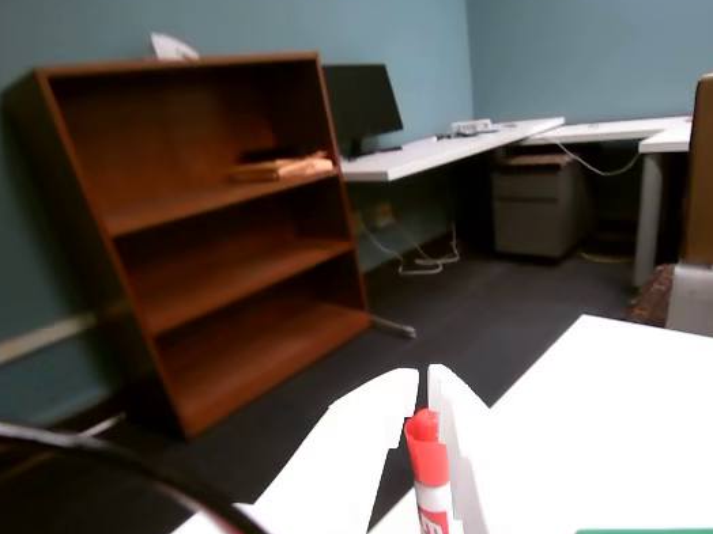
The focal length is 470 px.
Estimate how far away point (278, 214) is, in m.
1.767
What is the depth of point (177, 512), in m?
1.112
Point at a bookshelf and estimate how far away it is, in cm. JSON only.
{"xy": [212, 226], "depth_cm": 159.7}
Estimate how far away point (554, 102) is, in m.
2.281
